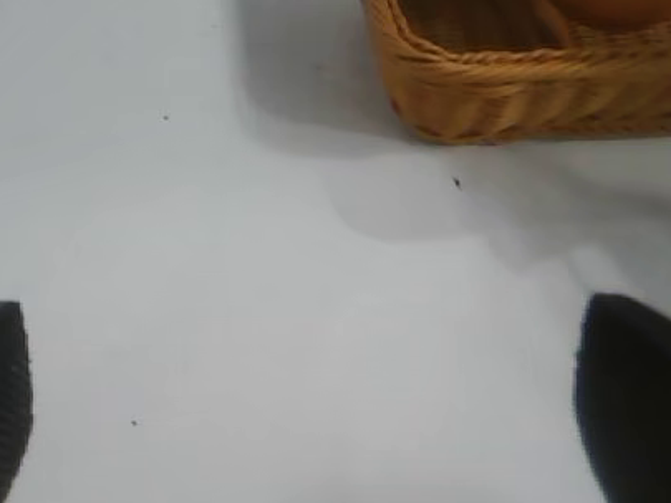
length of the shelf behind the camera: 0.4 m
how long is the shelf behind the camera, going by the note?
0.4 m
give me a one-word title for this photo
basket
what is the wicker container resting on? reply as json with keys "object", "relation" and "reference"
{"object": "wicker basket", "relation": "on", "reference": "white surface"}
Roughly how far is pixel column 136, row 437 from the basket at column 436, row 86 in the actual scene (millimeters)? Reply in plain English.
About 207 mm apart.
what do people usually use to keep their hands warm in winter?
gloves or mittens
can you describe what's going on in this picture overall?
a woven wicker basket sits on a plain white surface, partly cut off at the top right, with something smooth and orange-brown inside it. a few tiny dark specks are scattered on the surface, and dark gripper fingers show at the left and right edges.
